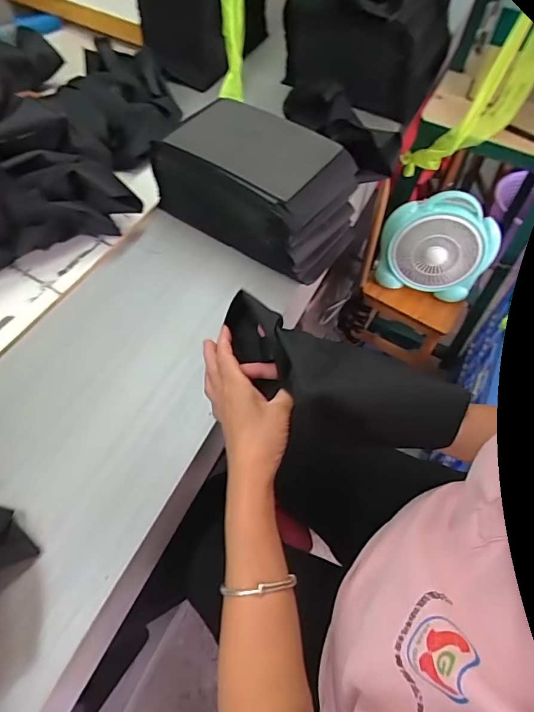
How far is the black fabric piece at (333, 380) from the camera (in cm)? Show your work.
Opposite edges: (224, 324), (460, 428)
True size ≈ 26.7 cm
Size in pixels = √((460 − 224)² + (428 − 324)²) = 258 px
Focal length ≈ 430 px
Depth = focal length × true size / size in pixels = 430 × 26.7 / 258 = 44.5 cm
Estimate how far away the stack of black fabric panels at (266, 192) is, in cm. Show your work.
Opposite edges: (153, 146), (348, 243)
True size ≈ 34.1 cm
Size in pixels = √((348 − 153)² + (243 − 146)²) = 218 px
Depth = focal length × true size / size in pixels = 430 × 34.1 / 218 = 67.3 cm
